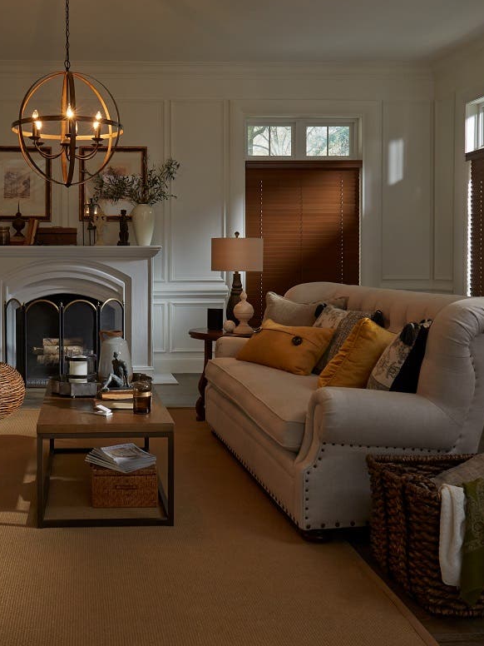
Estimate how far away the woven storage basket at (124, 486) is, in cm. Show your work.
Opposite edges: (89, 485), (159, 485)
Physical size ≈ 29.8 cm
Size in the image = 159 − 89 = 70 px
Focal length ≈ 760 px
Depth = focal length × physical size ÷ size in the image = 760 × 29.8 ÷ 70 = 323.5 cm
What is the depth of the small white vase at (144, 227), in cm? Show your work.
Opposite edges: (143, 204), (143, 246)
Physical size ≈ 37.4 cm
Size in the image = 246 − 204 = 42 px
Depth = focal length × physical size ÷ size in the image = 760 × 37.4 ÷ 42 = 676.8 cm
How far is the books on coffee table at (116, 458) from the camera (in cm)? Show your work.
Opposite edges: (87, 462), (154, 455)
Physical size ≈ 28.6 cm
Size in the image = √((154 − 87)² + (462 − 455)²) = 67 px
Depth = focal length × physical size ÷ size in the image = 760 × 28.6 ÷ 67 = 324.4 cm
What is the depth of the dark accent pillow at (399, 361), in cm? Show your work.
Opposite edges: (411, 322), (395, 391)
Physical size ≈ 29.1 cm
Size in the image = √((411 − 395)² + (391 − 322)²) = 71 px
Depth = focal length × physical size ÷ size in the image = 760 × 29.1 ÷ 71 = 311.5 cm
